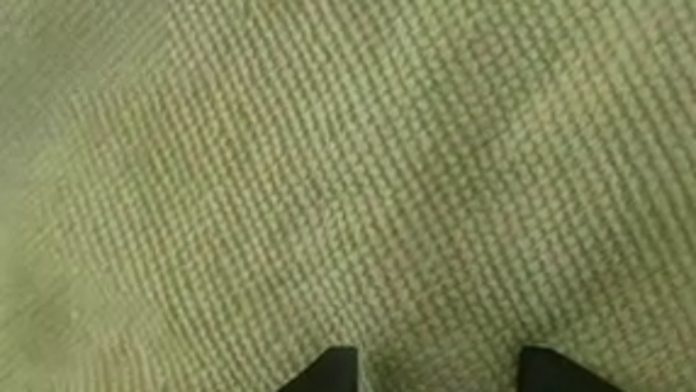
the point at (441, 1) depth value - 10.8 cm.
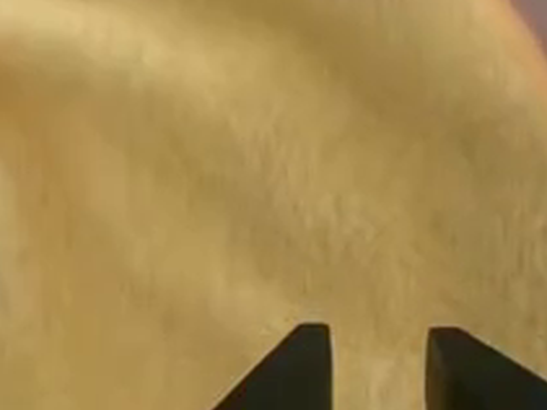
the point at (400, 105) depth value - 13.2 cm.
